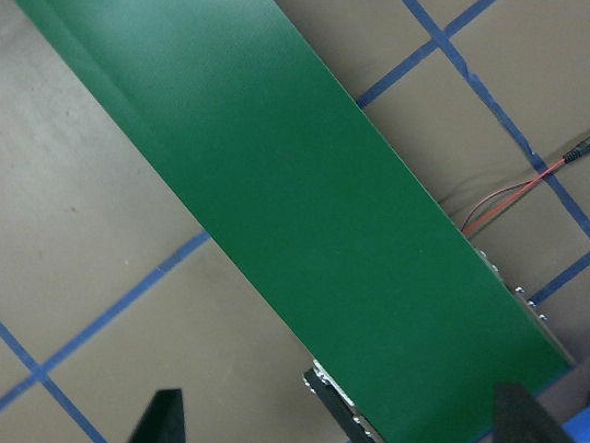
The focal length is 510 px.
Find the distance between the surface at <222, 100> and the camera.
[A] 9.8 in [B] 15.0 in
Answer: B
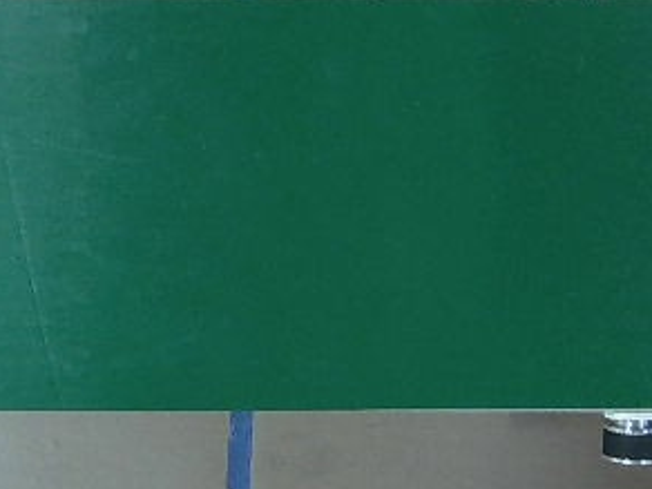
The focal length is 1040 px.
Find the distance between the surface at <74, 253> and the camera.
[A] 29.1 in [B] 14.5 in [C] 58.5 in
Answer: B
